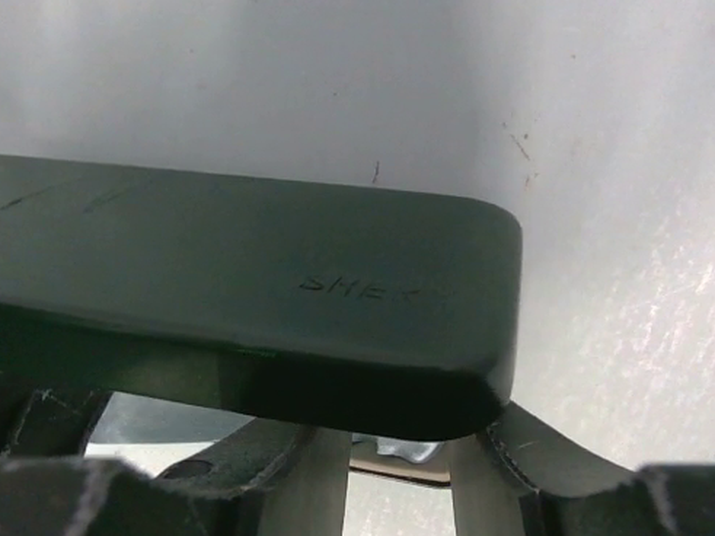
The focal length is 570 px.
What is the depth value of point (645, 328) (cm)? It's about 14.4 centimeters away.
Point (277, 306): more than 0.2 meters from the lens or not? no
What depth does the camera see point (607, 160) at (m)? Approximately 0.137 meters.
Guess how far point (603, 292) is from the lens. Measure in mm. Looks like 145 millimeters.
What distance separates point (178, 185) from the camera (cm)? Depth: 14.2 centimeters.
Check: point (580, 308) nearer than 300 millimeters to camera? yes
